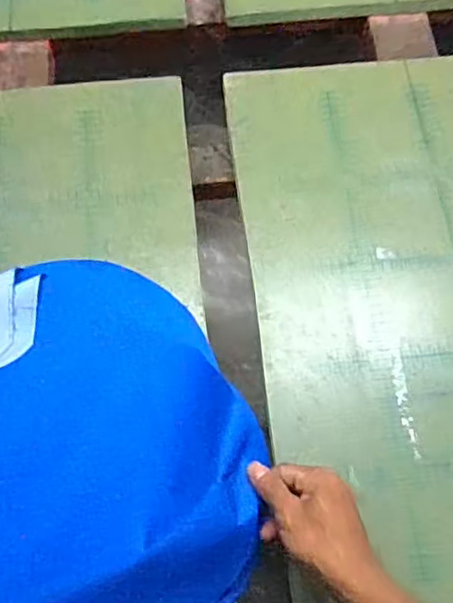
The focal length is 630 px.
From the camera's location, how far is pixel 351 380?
0.624 meters

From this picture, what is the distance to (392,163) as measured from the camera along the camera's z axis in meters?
0.733

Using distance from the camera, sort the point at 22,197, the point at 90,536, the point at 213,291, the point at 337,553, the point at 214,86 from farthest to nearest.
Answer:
1. the point at 213,291
2. the point at 214,86
3. the point at 22,197
4. the point at 90,536
5. the point at 337,553

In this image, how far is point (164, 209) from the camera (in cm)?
69.3

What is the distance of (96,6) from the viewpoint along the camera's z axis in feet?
2.727

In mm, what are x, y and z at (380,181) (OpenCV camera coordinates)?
(173, -134, 724)

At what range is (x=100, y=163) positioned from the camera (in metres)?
0.719

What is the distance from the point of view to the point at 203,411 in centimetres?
60.0

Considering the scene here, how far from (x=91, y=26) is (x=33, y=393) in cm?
48.6

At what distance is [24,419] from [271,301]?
27.8 centimetres

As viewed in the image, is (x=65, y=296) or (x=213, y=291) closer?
(x=65, y=296)

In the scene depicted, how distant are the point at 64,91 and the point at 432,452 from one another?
1.887ft

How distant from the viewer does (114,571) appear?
0.557 m

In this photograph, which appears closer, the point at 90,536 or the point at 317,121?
the point at 90,536

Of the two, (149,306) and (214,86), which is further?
(214,86)

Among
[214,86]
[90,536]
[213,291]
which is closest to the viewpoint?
[90,536]

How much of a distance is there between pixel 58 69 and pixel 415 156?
45.5 cm

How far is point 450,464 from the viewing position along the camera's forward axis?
59.4 cm

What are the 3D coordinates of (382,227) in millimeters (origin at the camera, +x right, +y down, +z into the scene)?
(170, -79, 696)

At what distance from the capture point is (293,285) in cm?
66.4

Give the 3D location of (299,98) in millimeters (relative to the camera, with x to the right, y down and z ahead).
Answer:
(84, -234, 749)

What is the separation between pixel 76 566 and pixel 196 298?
0.934 ft

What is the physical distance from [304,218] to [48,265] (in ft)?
0.921
